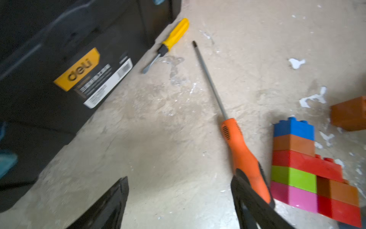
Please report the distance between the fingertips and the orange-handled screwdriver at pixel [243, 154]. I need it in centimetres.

10.2 cm

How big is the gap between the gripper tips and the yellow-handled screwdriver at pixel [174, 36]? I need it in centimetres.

21.6 cm

